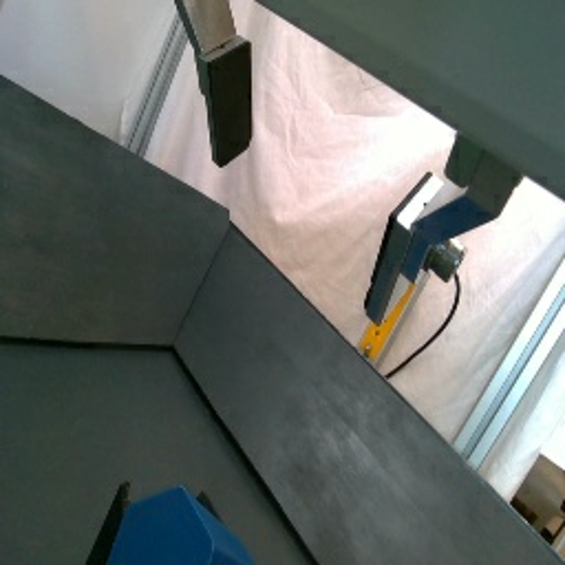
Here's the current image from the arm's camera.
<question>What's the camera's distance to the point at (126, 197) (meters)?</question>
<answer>0.473 meters or so.</answer>
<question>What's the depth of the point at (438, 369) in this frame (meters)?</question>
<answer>Roughly 0.545 meters from the viewpoint.</answer>
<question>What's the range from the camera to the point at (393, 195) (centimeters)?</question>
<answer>I'd say 59.1 centimeters.</answer>
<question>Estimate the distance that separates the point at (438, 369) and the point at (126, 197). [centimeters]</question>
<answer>They're about 50.5 centimeters apart.</answer>
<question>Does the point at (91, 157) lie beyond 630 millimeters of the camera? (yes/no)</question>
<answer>No</answer>
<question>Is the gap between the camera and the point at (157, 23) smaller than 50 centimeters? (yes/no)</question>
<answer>No</answer>
